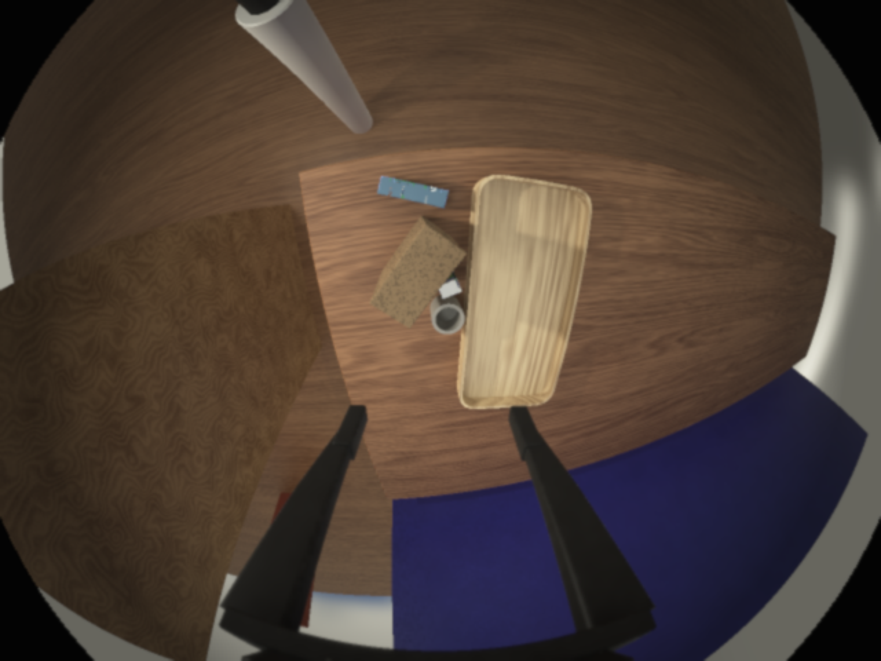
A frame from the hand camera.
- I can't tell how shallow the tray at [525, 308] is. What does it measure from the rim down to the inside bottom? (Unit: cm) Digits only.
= 2.3
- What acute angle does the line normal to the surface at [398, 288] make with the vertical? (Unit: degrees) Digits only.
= 0
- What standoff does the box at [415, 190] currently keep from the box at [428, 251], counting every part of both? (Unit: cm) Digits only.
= 1.5
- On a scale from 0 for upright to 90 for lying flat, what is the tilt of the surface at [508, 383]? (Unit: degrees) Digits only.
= 90
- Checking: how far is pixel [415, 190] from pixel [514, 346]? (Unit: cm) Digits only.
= 24.8
